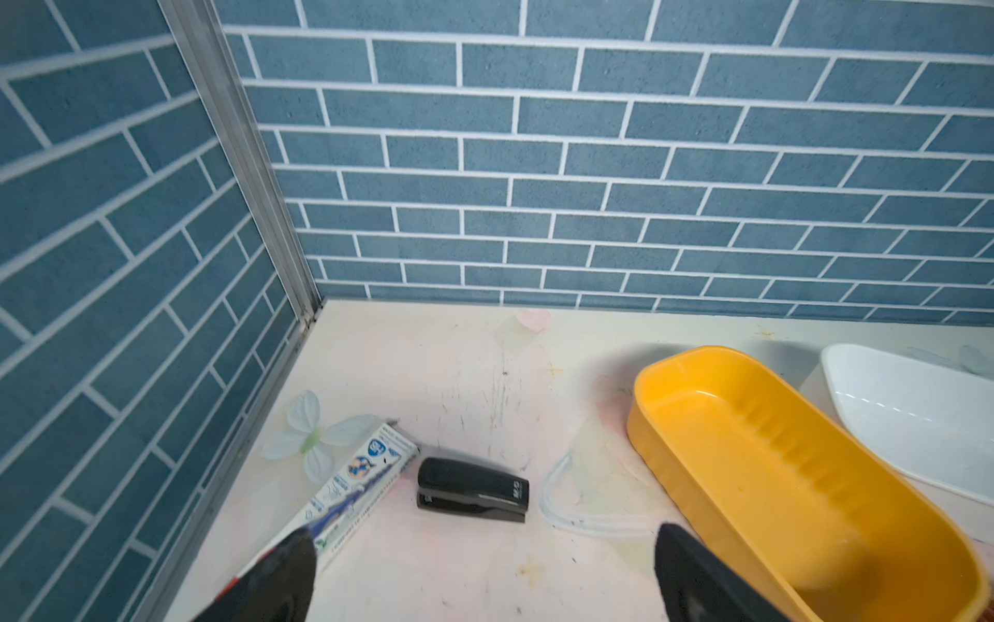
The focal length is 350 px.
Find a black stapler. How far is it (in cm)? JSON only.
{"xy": [472, 490], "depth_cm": 30.3}
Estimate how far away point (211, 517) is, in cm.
32.6
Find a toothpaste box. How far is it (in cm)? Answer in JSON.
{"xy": [355, 480], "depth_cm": 33.2}
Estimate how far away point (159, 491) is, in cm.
33.6
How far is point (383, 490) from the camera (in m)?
0.332
